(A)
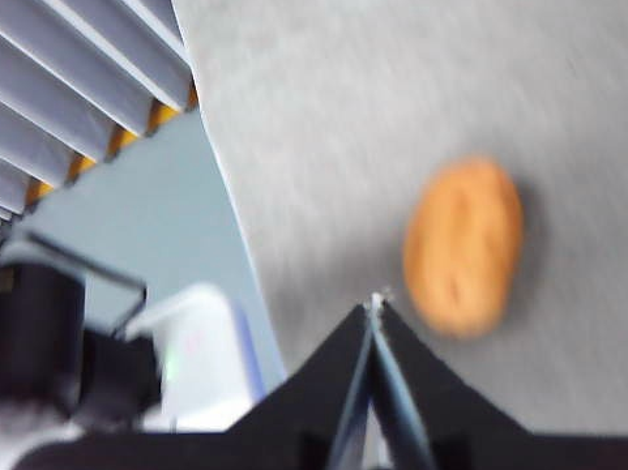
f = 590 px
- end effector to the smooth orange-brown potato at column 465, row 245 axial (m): 0.16
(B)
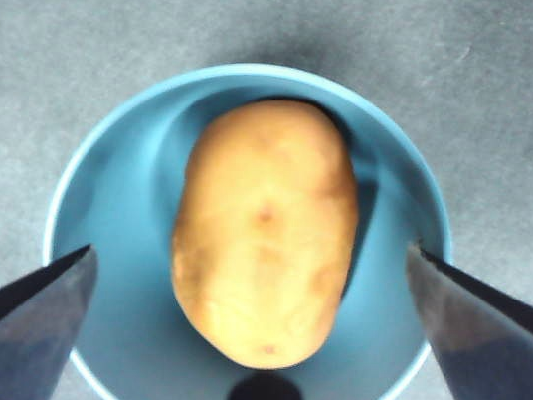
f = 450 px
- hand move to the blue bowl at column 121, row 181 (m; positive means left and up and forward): [0.05, 0.01, 0.03]
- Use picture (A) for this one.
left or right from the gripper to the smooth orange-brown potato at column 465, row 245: right
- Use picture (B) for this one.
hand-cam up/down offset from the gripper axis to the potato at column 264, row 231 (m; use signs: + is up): 0.01
